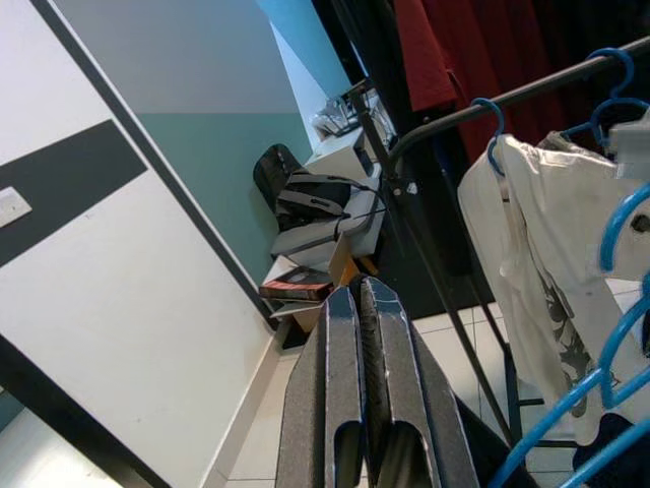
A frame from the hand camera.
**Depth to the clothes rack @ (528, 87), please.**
51.7cm

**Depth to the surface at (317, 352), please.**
7.8cm

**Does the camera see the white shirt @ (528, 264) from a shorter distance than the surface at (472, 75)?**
Yes

